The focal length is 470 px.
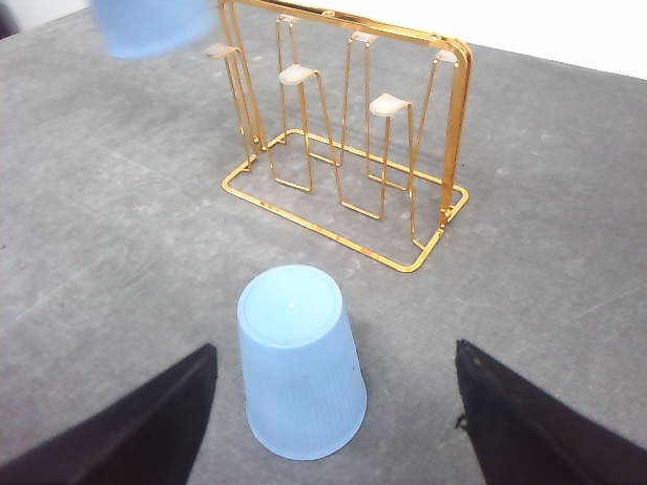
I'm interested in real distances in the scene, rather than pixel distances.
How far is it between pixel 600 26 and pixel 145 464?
713 millimetres

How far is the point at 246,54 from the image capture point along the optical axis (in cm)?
72.2

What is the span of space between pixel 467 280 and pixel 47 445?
35.5 centimetres

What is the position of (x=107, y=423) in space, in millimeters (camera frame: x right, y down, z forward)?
(-38, 32, 85)

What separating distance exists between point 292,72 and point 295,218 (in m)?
0.142

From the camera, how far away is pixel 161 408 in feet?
0.299

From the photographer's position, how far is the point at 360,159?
521 millimetres

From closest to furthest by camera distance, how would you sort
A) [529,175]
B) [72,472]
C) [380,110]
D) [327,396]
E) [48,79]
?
[72,472]
[327,396]
[380,110]
[529,175]
[48,79]

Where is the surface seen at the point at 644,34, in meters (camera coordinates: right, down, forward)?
(0.394, -0.256, 0.573)

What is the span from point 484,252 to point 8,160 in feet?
1.752

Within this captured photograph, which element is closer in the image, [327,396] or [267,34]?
[327,396]

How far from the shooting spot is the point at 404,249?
0.422m

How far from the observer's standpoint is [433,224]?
44.2 centimetres

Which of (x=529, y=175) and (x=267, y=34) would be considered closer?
(x=529, y=175)

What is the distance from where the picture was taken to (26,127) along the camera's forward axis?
1.990 feet

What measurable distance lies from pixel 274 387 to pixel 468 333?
0.554 ft

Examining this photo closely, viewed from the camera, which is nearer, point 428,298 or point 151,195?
point 428,298

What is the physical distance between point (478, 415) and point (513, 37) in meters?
0.699

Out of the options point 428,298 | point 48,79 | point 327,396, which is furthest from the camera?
point 48,79

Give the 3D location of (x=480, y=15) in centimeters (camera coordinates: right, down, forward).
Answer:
(22.7, -32.9, 68.6)

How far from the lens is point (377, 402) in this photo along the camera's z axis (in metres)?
0.323

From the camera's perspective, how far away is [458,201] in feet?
1.517

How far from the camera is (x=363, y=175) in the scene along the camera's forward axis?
1.643ft
